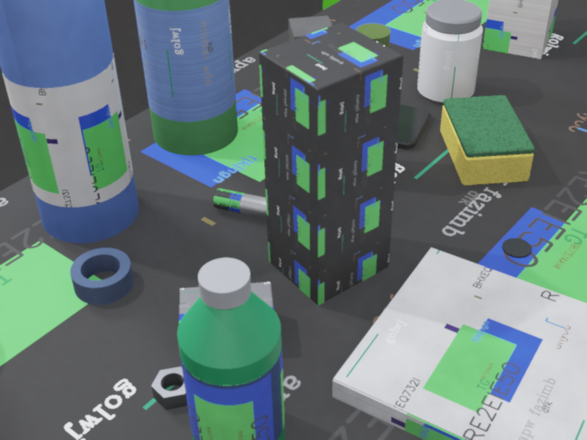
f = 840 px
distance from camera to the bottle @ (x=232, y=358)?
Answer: 0.486m
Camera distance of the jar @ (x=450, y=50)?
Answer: 0.863m
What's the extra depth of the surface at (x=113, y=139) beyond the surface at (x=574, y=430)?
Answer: 0.147m
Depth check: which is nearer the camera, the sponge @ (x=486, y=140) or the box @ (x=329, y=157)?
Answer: the box
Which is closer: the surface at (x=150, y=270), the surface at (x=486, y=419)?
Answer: the surface at (x=486, y=419)
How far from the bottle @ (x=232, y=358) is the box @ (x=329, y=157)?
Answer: 0.172m
